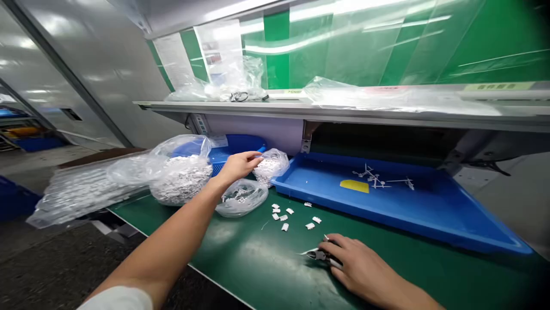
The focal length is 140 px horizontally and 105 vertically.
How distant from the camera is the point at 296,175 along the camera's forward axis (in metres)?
0.60

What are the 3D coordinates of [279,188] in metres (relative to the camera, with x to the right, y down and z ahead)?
(-0.002, 0.159, 0.482)

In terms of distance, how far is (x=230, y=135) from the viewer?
0.80 meters

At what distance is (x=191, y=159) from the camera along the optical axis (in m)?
0.45

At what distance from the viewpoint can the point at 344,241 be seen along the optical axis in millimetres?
289

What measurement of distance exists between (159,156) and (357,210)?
58.3cm

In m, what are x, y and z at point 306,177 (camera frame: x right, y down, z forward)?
(0.111, 0.129, 0.584)

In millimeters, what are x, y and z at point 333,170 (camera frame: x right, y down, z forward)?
(250, 95, 644)

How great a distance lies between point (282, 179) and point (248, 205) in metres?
0.18

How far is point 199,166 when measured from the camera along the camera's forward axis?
43.1 centimetres

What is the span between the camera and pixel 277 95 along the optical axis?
0.56 meters

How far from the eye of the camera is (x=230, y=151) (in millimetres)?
787

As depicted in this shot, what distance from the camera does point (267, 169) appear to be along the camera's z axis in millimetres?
529

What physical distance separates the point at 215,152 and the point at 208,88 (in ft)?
1.36

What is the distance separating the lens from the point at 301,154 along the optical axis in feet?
2.42

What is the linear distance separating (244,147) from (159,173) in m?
0.43
